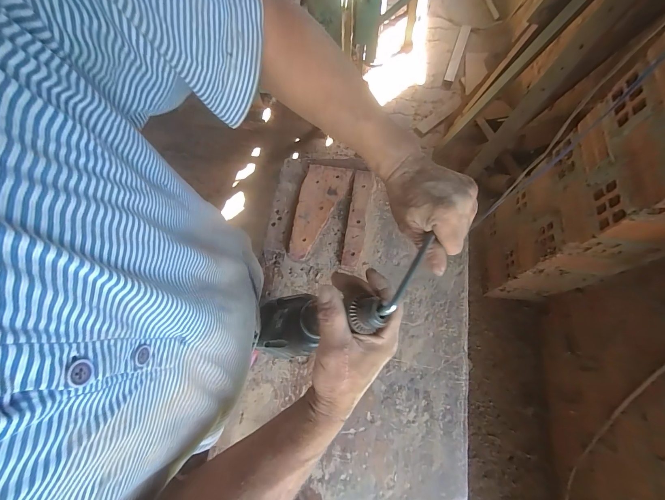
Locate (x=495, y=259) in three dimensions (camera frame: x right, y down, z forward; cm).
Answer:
(68.5, 3.9, 123.9)

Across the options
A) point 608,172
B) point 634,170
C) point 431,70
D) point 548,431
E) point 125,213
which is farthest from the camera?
point 431,70

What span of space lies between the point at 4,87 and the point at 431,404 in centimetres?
67.5

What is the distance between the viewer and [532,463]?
108.9cm

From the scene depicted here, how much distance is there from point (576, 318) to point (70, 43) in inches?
54.42

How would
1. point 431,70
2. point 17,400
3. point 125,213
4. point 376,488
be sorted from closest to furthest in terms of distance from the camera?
point 17,400
point 125,213
point 376,488
point 431,70

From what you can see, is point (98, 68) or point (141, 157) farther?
point (141, 157)

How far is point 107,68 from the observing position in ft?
0.708

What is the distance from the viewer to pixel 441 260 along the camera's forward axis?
31.8cm

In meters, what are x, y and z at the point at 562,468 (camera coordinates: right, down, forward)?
(0.820, 0.778, 1.048)

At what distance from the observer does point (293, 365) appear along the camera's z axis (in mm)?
607

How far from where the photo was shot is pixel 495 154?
133.3 centimetres

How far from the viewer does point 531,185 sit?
1.034 m

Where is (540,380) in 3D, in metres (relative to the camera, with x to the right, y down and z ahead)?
(0.806, 0.507, 1.143)

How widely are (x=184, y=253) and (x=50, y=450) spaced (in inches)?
5.91

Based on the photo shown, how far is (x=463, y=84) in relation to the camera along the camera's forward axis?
1762 millimetres

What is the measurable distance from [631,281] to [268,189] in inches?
58.76

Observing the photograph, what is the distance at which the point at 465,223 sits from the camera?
0.311 meters

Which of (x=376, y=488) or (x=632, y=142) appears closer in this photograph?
(x=376, y=488)

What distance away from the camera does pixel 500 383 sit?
3.887 feet

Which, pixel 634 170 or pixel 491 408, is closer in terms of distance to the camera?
pixel 634 170

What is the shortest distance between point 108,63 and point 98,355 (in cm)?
20.1

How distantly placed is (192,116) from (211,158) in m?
0.278
